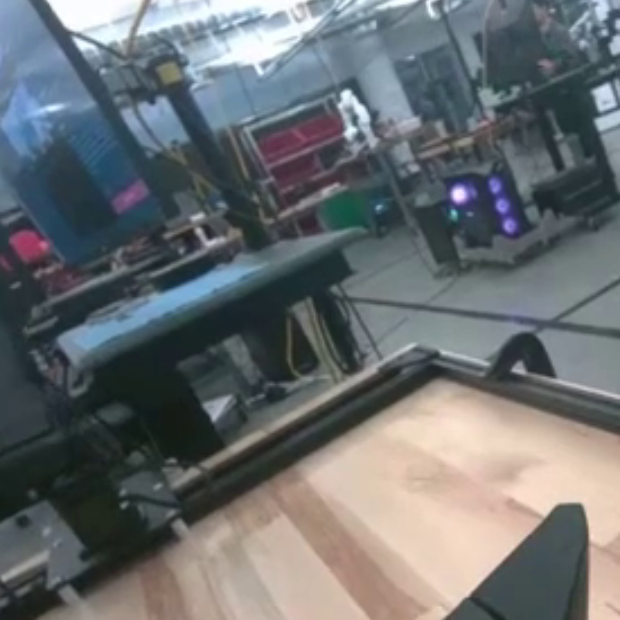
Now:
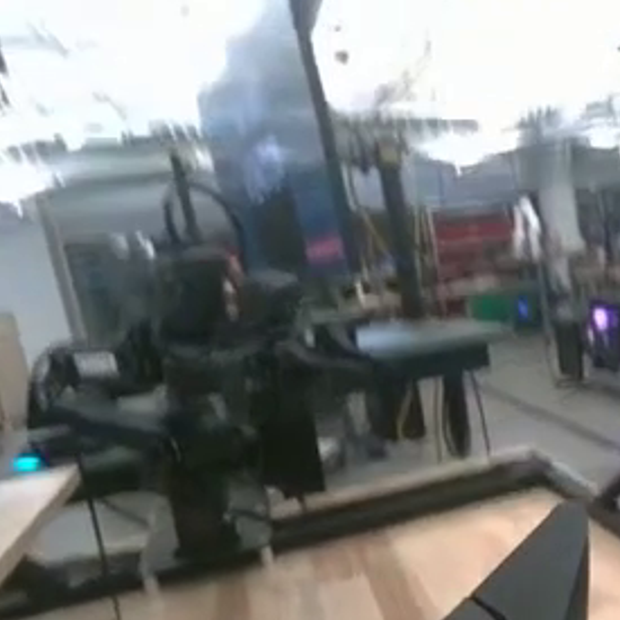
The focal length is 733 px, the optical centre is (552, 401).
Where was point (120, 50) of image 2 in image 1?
out of view
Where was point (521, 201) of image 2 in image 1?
[343, 95]
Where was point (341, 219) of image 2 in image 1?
[137, 161]
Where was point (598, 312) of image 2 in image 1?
[455, 189]
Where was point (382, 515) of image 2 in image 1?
[287, 453]
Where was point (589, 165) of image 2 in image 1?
[400, 31]
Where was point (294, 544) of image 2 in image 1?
[206, 508]
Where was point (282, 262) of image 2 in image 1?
[90, 229]
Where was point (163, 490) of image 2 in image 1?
[48, 501]
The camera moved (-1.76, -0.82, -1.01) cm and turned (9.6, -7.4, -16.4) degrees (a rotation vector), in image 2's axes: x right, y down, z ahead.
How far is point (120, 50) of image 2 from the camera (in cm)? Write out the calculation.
Match in image 1: out of view, so can't triangulate
Depth ≈ 397.6 cm
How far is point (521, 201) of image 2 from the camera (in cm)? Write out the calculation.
Match in image 1: (343, 95)
Lens distortion: small
Without the rotation = (343, 95) rotated by (-9.6, 7.4, 16.4) degrees = (520, 205)
Parallax in y = 205 - 201 = 4 px, too small to triangulate
Depth ≈ 516.3 cm
